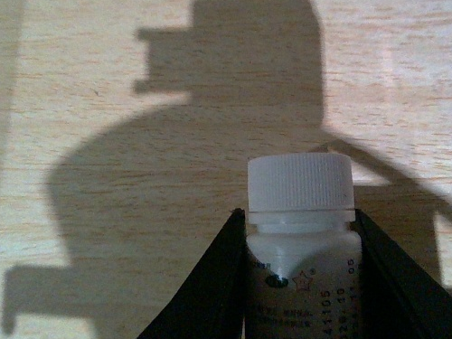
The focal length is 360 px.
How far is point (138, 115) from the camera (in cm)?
12.4
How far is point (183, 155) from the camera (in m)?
0.120
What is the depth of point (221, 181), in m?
0.117
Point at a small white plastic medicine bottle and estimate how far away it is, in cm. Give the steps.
Location: (305, 254)
Edges: (248, 254), (361, 254)
Size in the image = 361 - 248 = 113 px
Physical size ≈ 2.6 cm
Depth = focal length * physical size / size in the image = 360 * 2.6 / 113 = 8.3 cm
